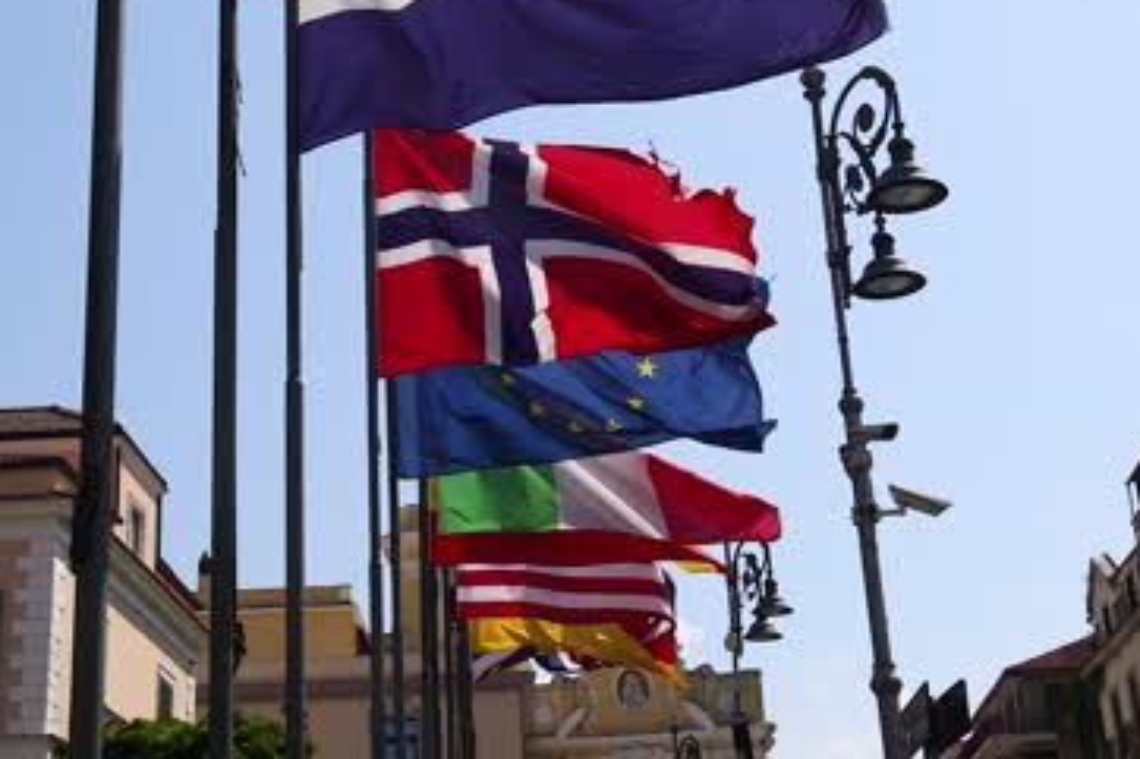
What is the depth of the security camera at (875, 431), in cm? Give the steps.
Endpoints: (850, 432), (899, 429)
Real span ≈ 41.7 cm
Apparent span = sqrt((899 - 850)^2 + (432 - 429)^2) = 49 px
Focal length ≈ 2030 px
Depth = focal length * real span / apparent span = 2030 * 41.7 / 49 = 1727.6 cm
